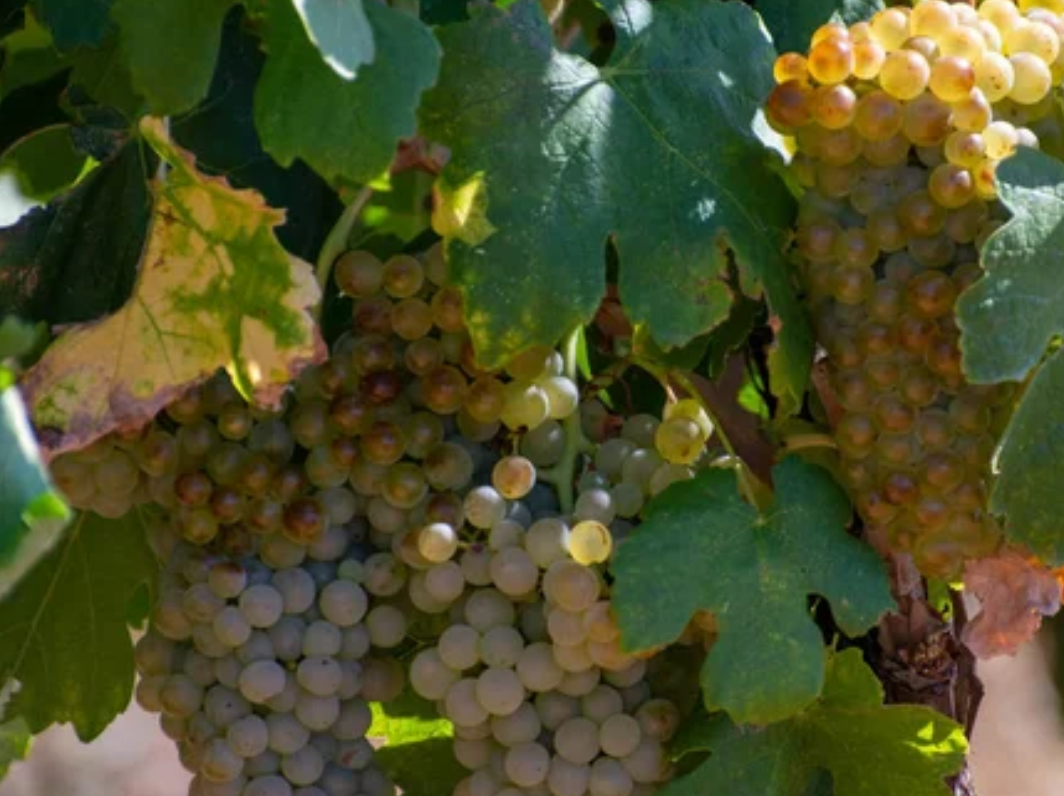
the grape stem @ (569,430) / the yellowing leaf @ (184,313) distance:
129 mm.
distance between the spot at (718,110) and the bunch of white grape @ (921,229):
76 mm.
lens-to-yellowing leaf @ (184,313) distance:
879 mm.
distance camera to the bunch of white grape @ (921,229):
896 mm.
